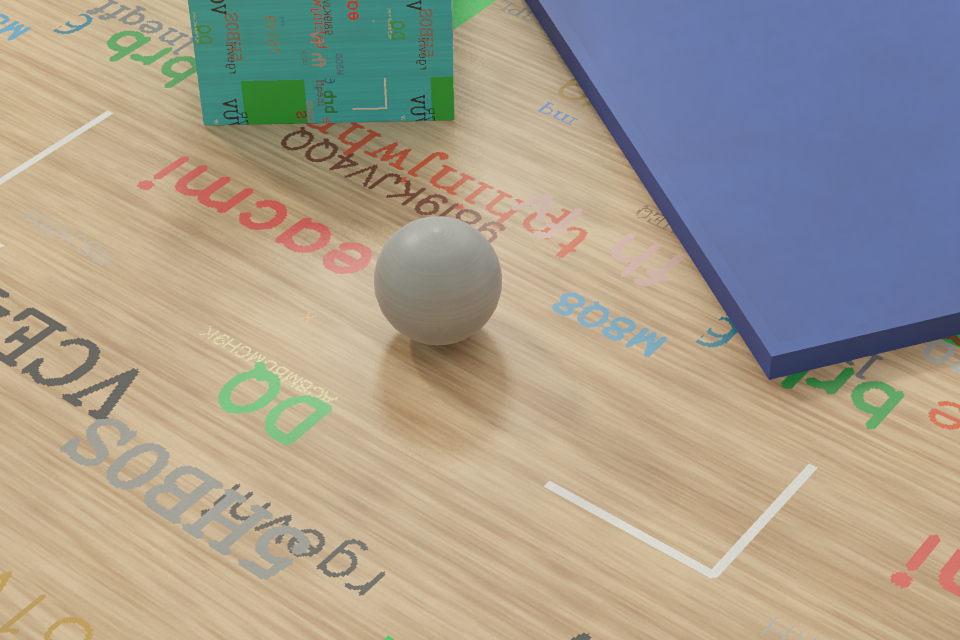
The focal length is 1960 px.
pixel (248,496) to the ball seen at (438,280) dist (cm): 9.2
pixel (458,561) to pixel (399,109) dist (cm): 22.7
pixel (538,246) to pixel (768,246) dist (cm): 8.1
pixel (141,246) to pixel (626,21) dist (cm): 22.9
